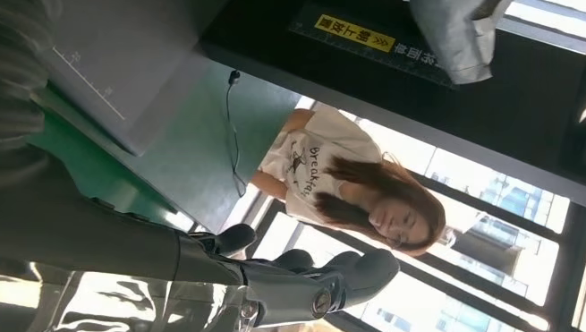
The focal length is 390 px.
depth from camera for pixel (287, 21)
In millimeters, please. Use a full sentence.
In this image, the depth of pixel (287, 21) is roughly 440 mm.
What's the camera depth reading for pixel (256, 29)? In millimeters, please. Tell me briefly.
The camera's distance to pixel (256, 29) comes out to 442 mm.
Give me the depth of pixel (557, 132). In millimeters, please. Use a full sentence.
From the viewpoint of this photo, pixel (557, 132) is 349 mm away.
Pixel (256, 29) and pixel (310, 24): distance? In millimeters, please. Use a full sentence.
A string stretched from pixel (256, 29) to pixel (310, 24) would measure 63 mm.
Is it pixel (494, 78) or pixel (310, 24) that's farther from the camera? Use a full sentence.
Of pixel (494, 78) and pixel (310, 24), the more remote from the camera is pixel (310, 24).
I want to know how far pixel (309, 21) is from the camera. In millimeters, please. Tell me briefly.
The image puts pixel (309, 21) at a depth of 435 mm.
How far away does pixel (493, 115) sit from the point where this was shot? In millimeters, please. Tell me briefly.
The depth of pixel (493, 115) is 362 mm.
